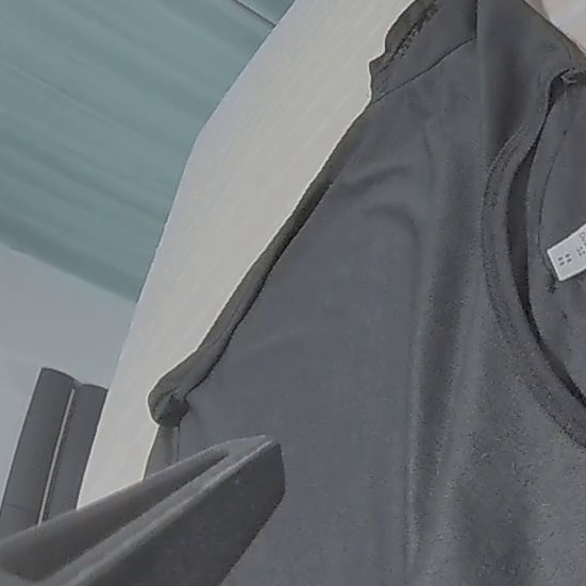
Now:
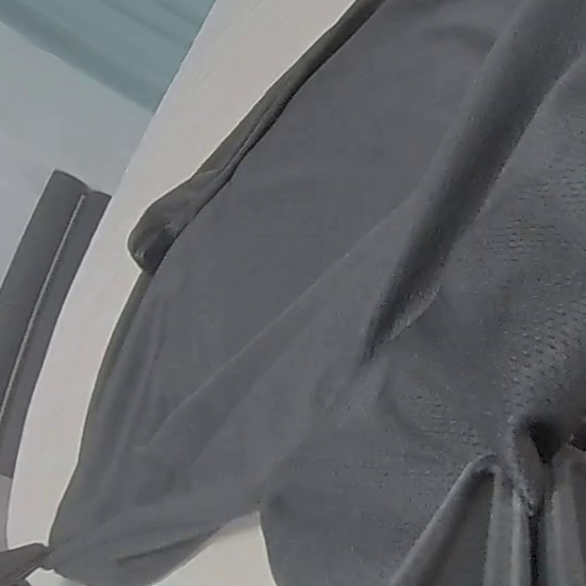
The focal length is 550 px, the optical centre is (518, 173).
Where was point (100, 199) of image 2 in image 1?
[94, 391]
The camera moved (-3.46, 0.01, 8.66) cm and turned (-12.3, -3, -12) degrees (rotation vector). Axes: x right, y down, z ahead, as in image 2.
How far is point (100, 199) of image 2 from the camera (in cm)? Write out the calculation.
Match in image 1: (94, 391)
Lens distortion: too large to triangulate
Estimated depth ≈ 198.9 cm
